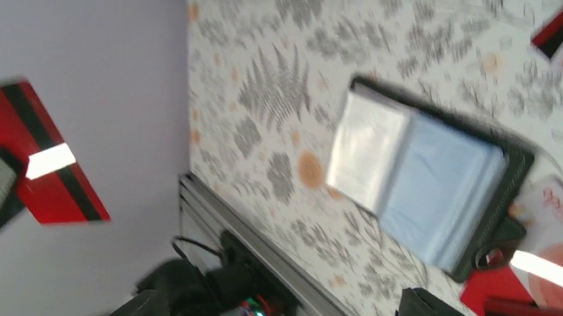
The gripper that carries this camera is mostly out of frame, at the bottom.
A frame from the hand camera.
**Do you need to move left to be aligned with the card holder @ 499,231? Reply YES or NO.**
NO

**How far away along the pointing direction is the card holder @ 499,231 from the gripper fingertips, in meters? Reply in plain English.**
That'd be 0.124 metres.

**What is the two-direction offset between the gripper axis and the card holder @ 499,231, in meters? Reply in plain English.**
You'd move 0.133 metres to the right and 0.056 metres down.

